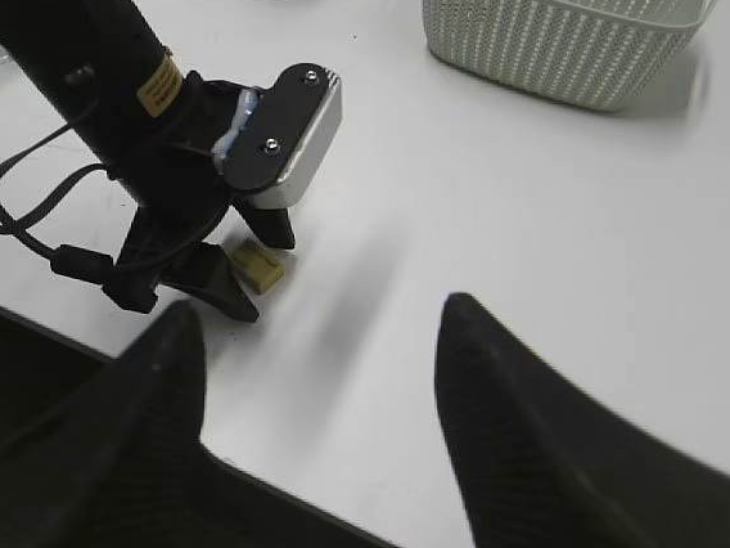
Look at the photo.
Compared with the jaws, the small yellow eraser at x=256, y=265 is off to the left.
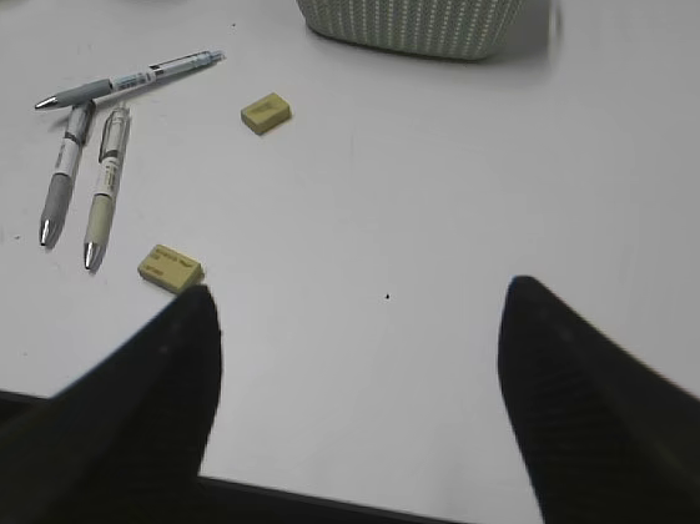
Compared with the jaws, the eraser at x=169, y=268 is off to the left.
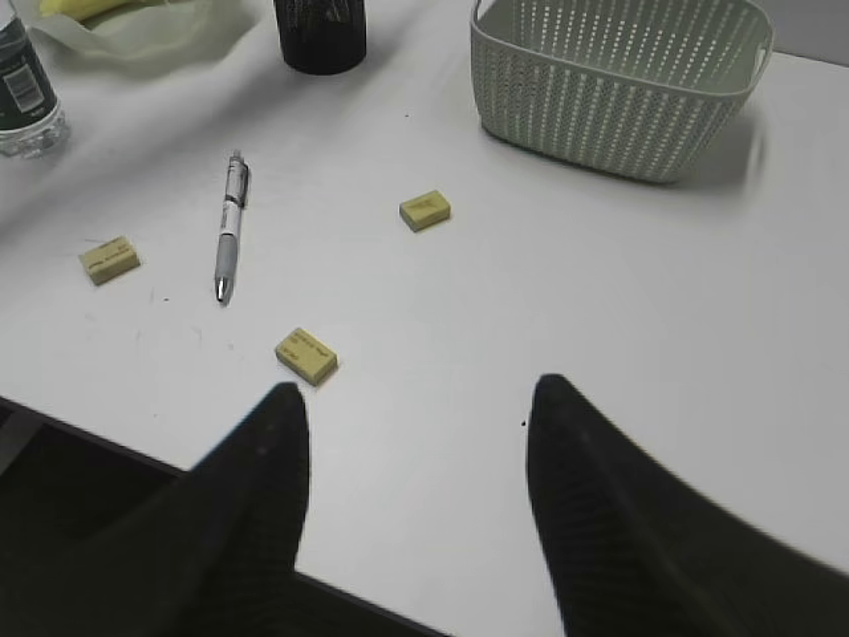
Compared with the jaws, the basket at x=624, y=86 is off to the right.
